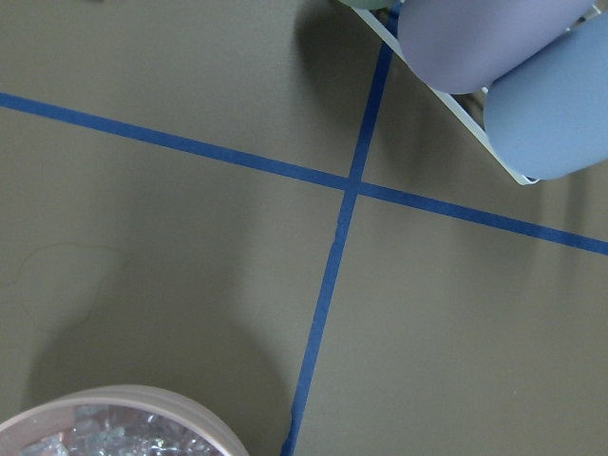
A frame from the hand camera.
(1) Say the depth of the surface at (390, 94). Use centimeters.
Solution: Somewhere near 33.6 cm.
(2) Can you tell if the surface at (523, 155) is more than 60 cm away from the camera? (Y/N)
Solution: N
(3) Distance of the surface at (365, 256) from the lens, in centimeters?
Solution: Roughly 33.9 cm from the viewpoint.
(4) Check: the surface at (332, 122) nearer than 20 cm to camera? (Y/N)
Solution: N
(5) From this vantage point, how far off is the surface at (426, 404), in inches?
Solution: 13.5 in or so.
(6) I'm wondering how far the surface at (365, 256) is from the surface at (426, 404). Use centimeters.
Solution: Roughly 12.5 cm in a straight line.
